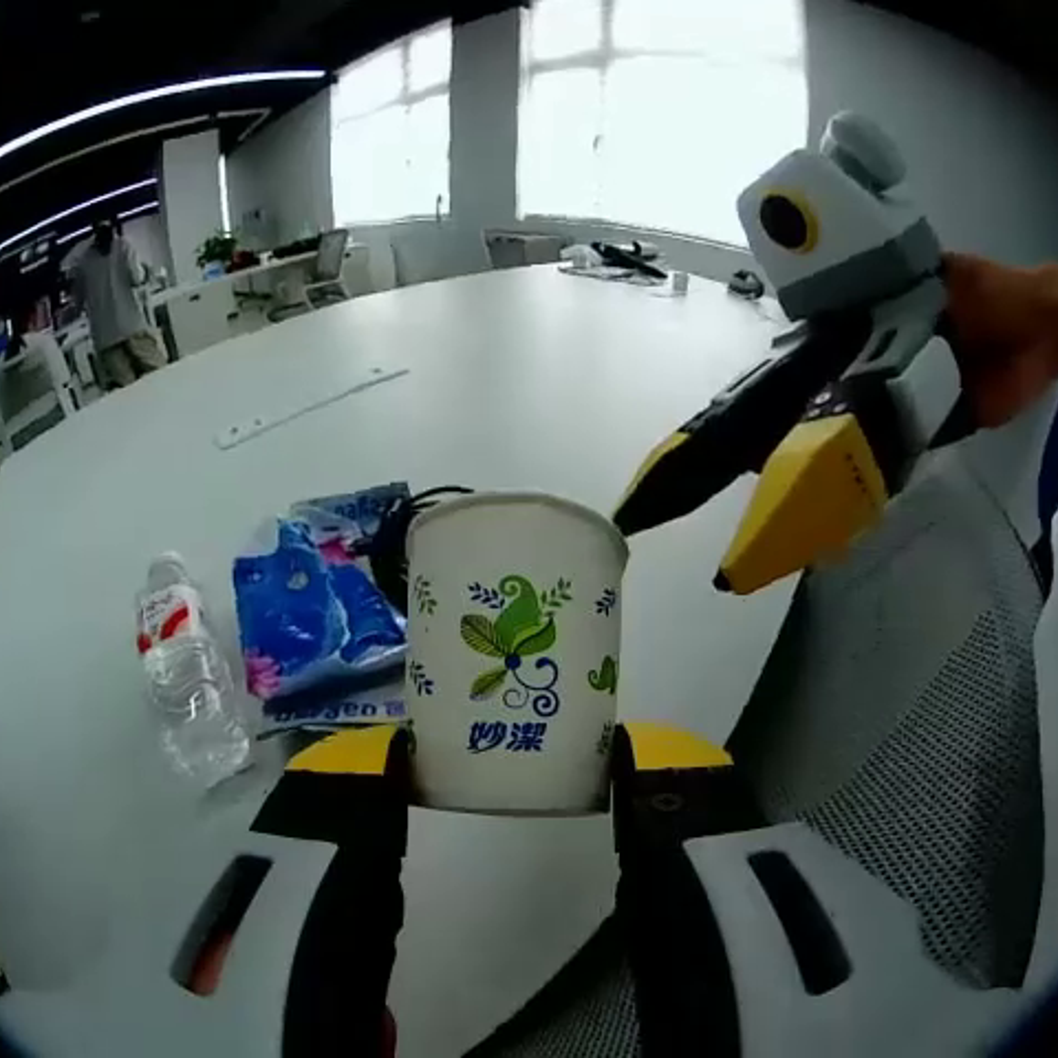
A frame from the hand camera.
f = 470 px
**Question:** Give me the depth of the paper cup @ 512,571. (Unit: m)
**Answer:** roughly 0.111 m

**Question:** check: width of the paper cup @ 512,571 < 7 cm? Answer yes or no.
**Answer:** yes

